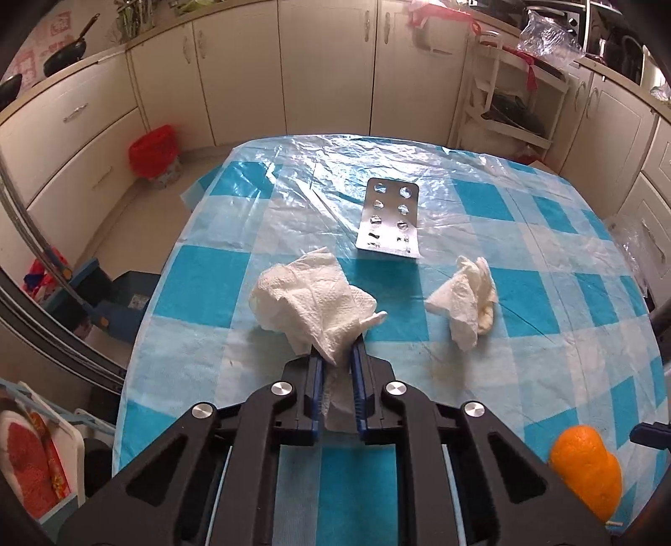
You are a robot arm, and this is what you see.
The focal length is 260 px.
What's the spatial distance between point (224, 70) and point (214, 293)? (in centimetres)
110.2cm
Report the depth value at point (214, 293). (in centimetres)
14.4cm
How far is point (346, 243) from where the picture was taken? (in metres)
0.171m
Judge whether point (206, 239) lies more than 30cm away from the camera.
no
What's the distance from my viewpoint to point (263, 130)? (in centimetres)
100.0cm
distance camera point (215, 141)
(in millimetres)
1024mm
